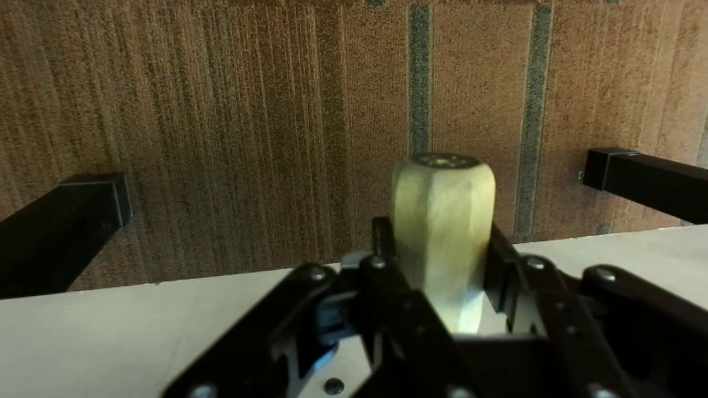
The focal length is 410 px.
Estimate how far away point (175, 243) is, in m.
0.937
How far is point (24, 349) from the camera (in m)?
0.291
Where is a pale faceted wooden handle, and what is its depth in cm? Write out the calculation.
Position in the image: (444, 238)
Edges: (394, 238), (488, 246)
Span in pixels = √((488 - 394)² + (246 - 238)²) = 94 px
Physical span ≈ 3.4 cm
Distance = focal length × physical span / span in pixels = 410 × 3.4 / 94 = 14.8 cm
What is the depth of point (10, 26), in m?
0.753
